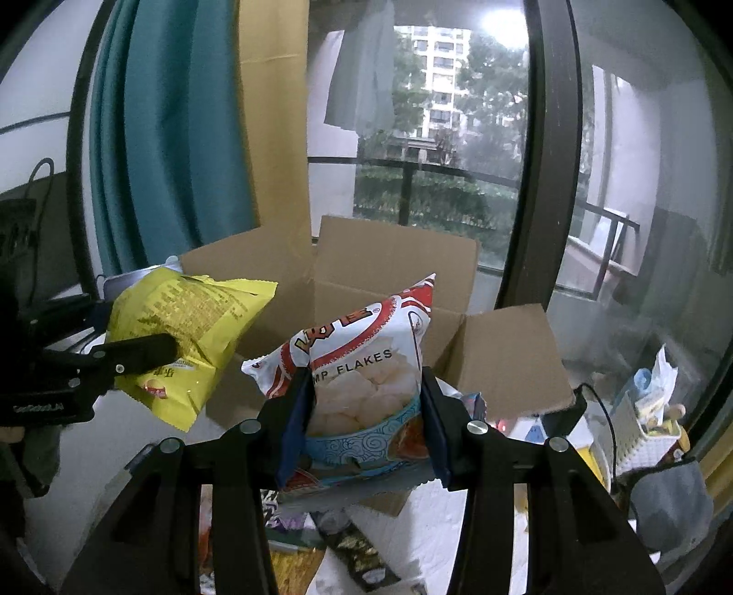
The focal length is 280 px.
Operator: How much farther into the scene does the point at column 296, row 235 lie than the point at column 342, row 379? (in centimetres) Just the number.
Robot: 33.7
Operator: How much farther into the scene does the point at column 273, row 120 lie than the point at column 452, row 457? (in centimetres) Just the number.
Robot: 25.5
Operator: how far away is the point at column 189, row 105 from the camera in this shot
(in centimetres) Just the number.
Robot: 28.9
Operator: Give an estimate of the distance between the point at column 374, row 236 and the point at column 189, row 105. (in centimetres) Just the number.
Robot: 36.8
